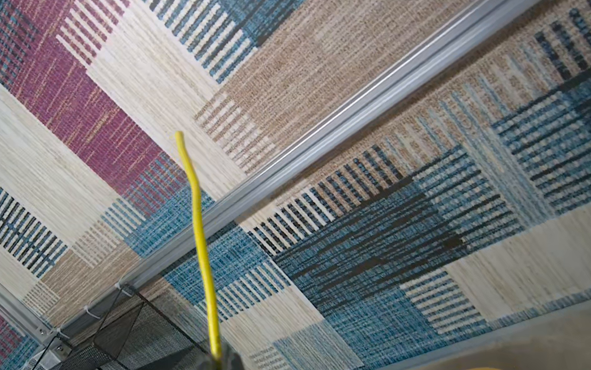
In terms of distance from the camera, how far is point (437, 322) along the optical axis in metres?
0.635

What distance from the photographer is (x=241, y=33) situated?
44.6 cm

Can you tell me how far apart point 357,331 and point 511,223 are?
288mm

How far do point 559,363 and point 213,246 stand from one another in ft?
1.569

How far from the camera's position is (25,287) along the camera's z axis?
2.460ft

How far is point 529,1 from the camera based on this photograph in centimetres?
36.5

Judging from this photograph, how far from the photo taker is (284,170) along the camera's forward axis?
48.1 centimetres

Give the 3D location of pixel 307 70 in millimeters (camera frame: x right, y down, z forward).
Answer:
(11, -136, 467)

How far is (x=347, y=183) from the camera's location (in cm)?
54.6

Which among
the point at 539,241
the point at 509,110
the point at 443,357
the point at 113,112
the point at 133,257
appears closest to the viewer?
the point at 509,110

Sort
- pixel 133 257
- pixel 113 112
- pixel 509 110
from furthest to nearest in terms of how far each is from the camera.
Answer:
pixel 133 257
pixel 113 112
pixel 509 110

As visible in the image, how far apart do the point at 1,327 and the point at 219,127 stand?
76.4 cm

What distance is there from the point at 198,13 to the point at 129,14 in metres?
0.097

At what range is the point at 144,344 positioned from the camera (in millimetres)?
786

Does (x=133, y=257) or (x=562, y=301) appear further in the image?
(x=133, y=257)

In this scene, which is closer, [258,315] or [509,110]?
[509,110]

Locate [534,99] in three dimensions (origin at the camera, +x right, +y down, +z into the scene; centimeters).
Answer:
(25.9, -9.1, 46.9)

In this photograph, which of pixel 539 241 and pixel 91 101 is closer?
pixel 91 101

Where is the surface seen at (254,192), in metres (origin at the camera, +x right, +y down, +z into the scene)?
(-0.060, 0.009, 0.503)

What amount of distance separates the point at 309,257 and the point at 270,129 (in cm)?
22.1

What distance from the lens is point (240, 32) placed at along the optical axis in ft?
1.463

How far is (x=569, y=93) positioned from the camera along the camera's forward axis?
0.463 m

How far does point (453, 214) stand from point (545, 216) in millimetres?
99
